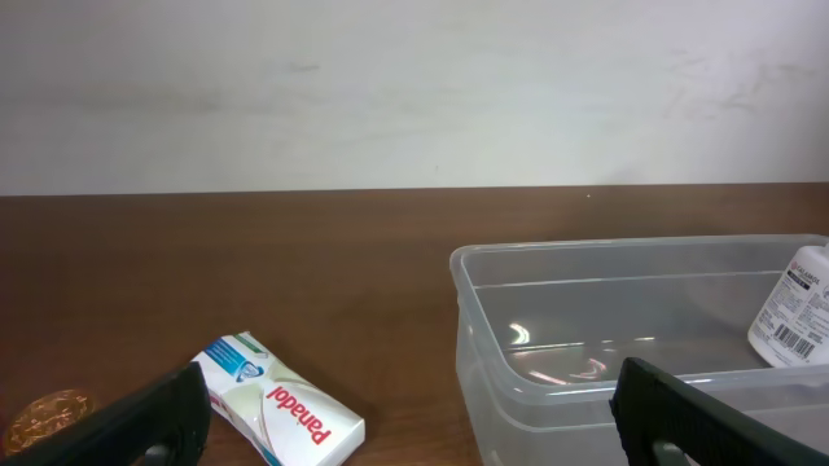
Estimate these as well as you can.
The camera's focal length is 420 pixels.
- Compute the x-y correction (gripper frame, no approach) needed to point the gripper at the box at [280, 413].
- The alignment correction needed for the box at [280, 413] in the gripper's own frame is 7.8 centimetres to the left and 12.9 centimetres down.
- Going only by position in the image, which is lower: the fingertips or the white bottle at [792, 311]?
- The fingertips are lower in the image.
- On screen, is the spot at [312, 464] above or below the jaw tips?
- The spot at [312, 464] appears below the jaw tips in the picture.
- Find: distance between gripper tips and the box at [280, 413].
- The fingertips are 18.1 centimetres from the box at [280, 413].
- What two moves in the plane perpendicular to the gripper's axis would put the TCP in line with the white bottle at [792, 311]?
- To line the gripper up with the white bottle at [792, 311] in its own frame, it should move 28.7 centimetres to the right and 12.1 centimetres down.
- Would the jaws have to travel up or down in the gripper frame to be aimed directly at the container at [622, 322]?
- For pointing at the container at [622, 322], the required vertical shift in the gripper's frame is down.
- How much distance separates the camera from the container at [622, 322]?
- Approximately 34.4 centimetres.
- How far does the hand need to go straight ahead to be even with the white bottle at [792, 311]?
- Something like 18.9 centimetres.
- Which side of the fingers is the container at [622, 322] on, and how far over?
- Estimate: 17.0 centimetres to the right.
